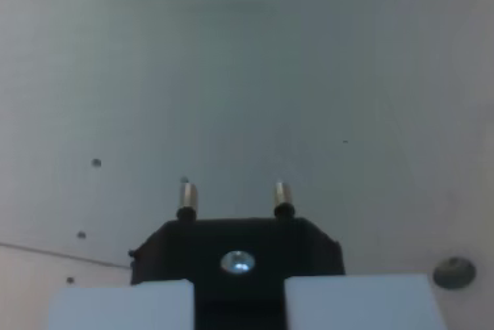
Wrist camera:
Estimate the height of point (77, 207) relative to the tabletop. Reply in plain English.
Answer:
Its height is 0 centimeters.
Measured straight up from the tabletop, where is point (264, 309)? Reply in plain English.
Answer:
It's 19 centimeters up.
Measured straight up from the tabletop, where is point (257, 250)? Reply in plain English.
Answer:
It's 18 centimeters up.
